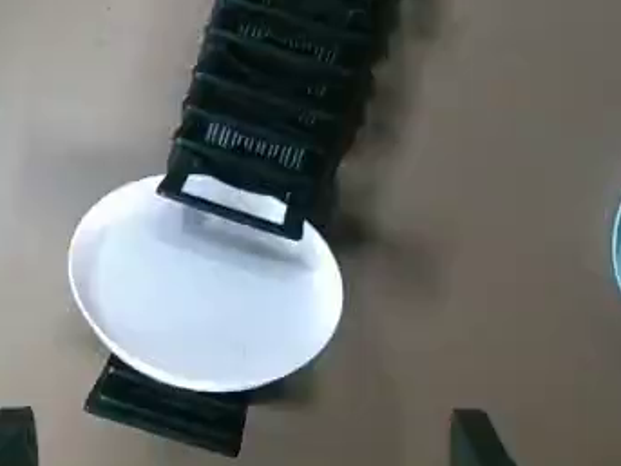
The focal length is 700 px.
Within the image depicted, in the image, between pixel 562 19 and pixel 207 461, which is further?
pixel 207 461

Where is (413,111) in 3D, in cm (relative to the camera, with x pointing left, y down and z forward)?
(-7.9, -9.4, 53.5)

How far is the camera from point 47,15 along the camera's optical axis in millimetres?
516

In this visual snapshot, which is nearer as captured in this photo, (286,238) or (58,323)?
(286,238)

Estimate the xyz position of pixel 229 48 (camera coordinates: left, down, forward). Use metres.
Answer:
(0.058, -0.131, 0.487)

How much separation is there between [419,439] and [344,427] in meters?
0.06

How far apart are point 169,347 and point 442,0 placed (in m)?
0.32

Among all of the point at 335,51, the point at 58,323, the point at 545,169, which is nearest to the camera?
the point at 335,51

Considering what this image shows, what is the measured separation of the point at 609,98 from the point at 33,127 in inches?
17.55

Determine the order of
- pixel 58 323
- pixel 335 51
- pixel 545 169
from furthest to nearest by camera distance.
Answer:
pixel 58 323 → pixel 545 169 → pixel 335 51

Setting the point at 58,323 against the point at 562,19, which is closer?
the point at 562,19

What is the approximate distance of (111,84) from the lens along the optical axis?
20.89 inches

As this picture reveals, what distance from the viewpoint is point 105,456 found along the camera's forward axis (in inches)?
24.33

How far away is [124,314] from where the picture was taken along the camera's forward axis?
44.0 centimetres

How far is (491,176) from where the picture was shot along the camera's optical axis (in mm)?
549

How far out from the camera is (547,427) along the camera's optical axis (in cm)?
60.7

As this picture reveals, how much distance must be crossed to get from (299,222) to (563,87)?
0.23 meters

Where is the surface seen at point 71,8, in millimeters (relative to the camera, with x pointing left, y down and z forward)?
(182, -171, 515)

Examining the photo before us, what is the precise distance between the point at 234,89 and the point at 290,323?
0.17 meters

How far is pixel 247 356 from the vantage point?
0.44m

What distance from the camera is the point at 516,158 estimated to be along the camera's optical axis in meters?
0.55

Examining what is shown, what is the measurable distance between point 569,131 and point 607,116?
30mm

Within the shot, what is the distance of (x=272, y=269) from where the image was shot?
51.4 cm
